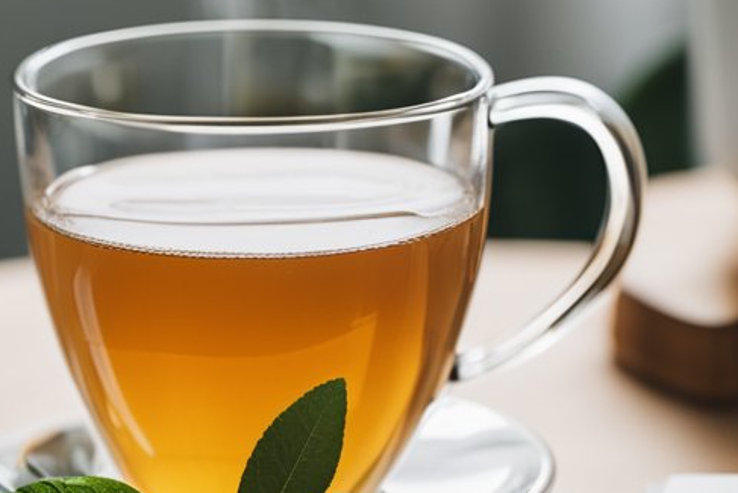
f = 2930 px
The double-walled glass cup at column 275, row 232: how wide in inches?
3.7 in.
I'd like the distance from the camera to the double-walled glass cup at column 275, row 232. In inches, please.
22.3 in.
